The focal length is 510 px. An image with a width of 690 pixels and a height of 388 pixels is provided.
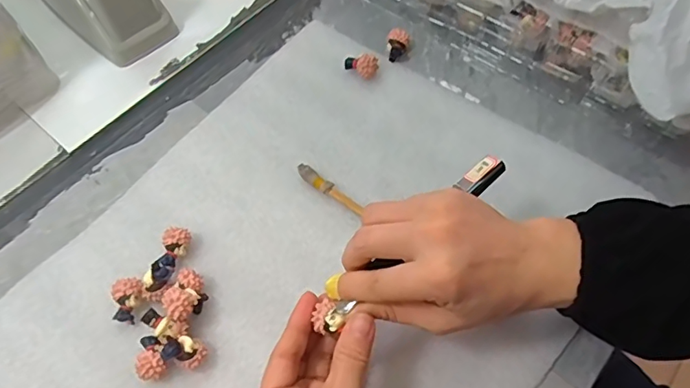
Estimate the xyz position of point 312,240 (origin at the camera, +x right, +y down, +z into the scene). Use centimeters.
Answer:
(-2.4, 3.5, 38.4)

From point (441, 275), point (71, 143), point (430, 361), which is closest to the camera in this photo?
point (441, 275)

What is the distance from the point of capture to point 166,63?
0.488 m

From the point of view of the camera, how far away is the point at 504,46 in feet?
1.490

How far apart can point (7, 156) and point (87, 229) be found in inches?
4.61

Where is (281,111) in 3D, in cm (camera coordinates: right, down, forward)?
(-5.6, -7.2, 44.8)

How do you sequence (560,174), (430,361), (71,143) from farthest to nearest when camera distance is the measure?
(71,143) → (560,174) → (430,361)

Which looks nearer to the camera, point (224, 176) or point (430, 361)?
point (430, 361)

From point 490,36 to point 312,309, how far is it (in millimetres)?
302

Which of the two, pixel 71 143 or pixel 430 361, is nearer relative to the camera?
pixel 430 361

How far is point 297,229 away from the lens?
0.390 metres

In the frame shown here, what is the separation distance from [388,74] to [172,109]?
199mm

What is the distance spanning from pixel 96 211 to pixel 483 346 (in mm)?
310

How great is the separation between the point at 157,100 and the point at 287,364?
28.8 centimetres

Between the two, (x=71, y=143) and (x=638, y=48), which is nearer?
(x=638, y=48)

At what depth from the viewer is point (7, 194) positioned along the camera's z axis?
1.373ft

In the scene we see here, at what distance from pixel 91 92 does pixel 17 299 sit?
0.201 metres

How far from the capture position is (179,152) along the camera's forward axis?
43.3cm

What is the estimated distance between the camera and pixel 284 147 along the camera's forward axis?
0.430 m

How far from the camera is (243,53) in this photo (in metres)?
0.496

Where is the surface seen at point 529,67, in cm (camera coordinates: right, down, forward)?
(16.3, -11.1, 44.9)

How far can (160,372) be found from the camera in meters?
0.323

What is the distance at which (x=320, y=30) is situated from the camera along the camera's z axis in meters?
0.499
